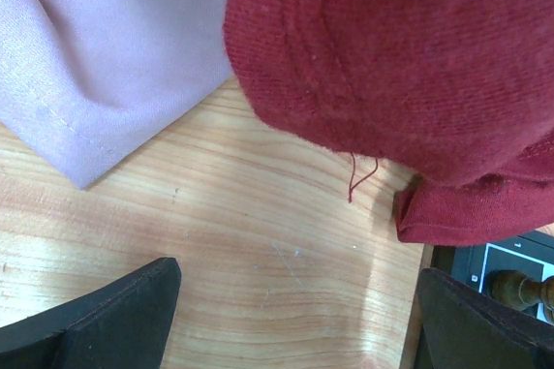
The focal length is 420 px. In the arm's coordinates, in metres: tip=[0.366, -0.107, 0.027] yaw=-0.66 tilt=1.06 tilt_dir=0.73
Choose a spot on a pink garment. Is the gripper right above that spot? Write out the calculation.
Pink garment: at (87, 62)
Going straight down, the gripper lands at: (283, 275)
Gap right in the image ≈ -0.074 m
Gap up in the image ≈ 0.066 m
Image right, in the arm's axes = (cos(yaw), sin(yaw)) = (cos(-0.66), sin(-0.66)) = (0.790, -0.613)
Image up, in the arm's axes = (-sin(yaw), cos(yaw)) = (0.613, 0.790)
Move = gap right × image right + gap up × image up = -0.074 × (0.790, -0.613) + 0.066 × (0.613, 0.790) = (-0.018, 0.098) m
Target = tip + move = (0.366, -0.107) + (-0.018, 0.098) = (0.348, -0.009) m
Length of the move = √((-0.018)² + 0.098²) = 0.100 m
Lined up (within 0.02 m)? 0.100 ≥ 0.02, so no
